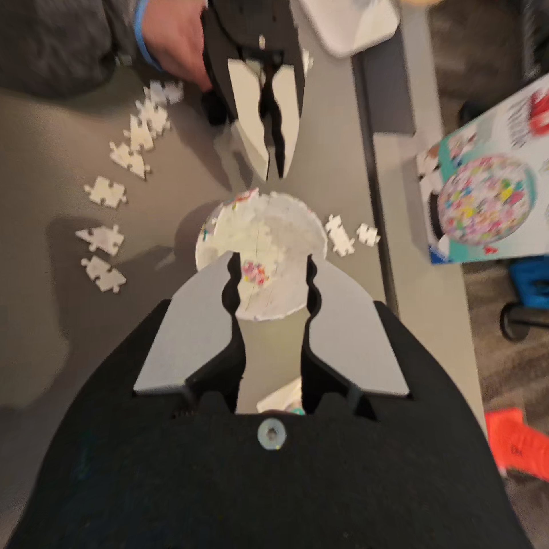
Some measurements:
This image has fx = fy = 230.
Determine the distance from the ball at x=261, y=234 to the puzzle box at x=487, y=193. 31.6 cm
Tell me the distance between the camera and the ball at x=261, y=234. 25.3 cm
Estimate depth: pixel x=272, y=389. 30.4 cm
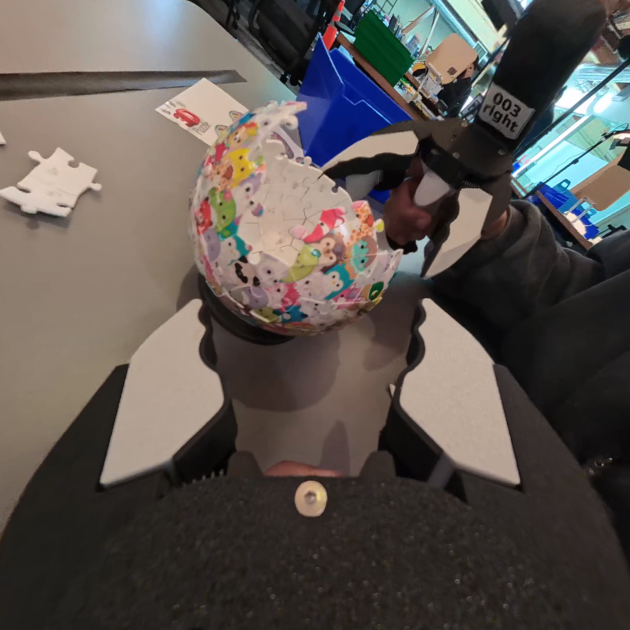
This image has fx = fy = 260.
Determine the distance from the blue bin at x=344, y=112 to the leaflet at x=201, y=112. 17.9 cm
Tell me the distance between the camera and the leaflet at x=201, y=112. 30.5 cm
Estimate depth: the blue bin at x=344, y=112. 35.0 cm
